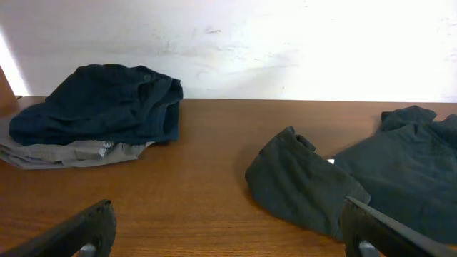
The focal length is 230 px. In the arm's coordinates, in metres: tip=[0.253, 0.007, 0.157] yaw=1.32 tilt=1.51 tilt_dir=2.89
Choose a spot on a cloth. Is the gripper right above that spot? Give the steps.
Cloth: at (129, 93)
Going straight down, the gripper lands: below the image
Error right in the image ~ -0.194 m
Error up in the image ~ 0.361 m
Image right, in the arm's axes = (cos(yaw), sin(yaw)) = (cos(1.32), sin(1.32)) = (0.248, 0.969)
Image up, in the arm's axes = (-sin(yaw), cos(yaw)) = (-0.969, 0.248)
Move = error right * image right + error up * image up = -0.194 * (0.248, 0.969) + 0.361 * (-0.969, 0.248) = (-0.398, -0.098) m
Goal = tip + move = (0.253, 0.007) + (-0.398, -0.098) = (-0.145, -0.091) m
Length of the move = sqrt((-0.398)**2 + (-0.098)**2) = 0.410 m
Lined up (within 0.02 m)? 0.410 >= 0.02, so no
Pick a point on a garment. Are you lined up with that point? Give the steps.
Garment: at (400, 163)
Going straight down, the gripper lands: below the image
Error right in the image ~ 0.274 m
Error up in the image ~ 0.222 m
Image right, in the arm's axes = (cos(yaw), sin(yaw)) = (cos(1.32), sin(1.32)) = (0.248, 0.969)
Image up, in the arm's axes = (-sin(yaw), cos(yaw)) = (-0.969, 0.248)
Move = error right * image right + error up * image up = 0.274 * (0.248, 0.969) + 0.222 * (-0.969, 0.248) = (-0.147, 0.321) m
Goal = tip + move = (0.253, 0.007) + (-0.147, 0.321) = (0.106, 0.328) m
Length of the move = sqrt((-0.147)**2 + 0.321**2) = 0.353 m
Lined up (within 0.02 m)? 0.353 >= 0.02, so no
